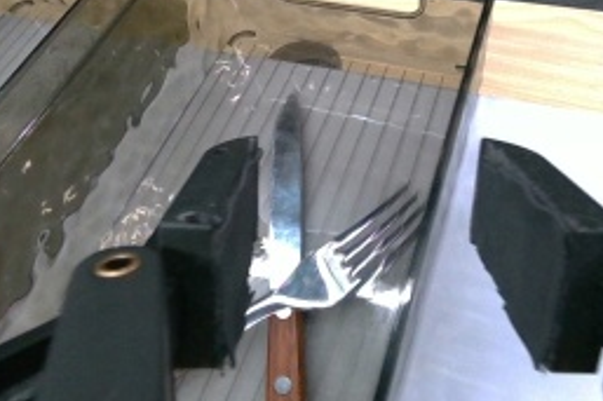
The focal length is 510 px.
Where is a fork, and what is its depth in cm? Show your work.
Location: (355, 256)
Edge pixels: (322, 248), (352, 289)
Apparent size = sqrt((352 - 322)**2 + (289 - 248)**2) = 51 px
Actual size ~ 2.2 cm
Distance = focal length * actual size / apparent size = 510 * 2.2 / 51 = 22.0 cm
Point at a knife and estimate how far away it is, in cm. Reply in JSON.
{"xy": [287, 341], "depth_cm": 19.4}
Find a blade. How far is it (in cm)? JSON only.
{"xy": [287, 144], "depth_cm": 25.7}
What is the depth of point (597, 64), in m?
0.282
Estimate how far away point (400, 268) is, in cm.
21.6
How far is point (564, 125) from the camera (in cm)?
24.2
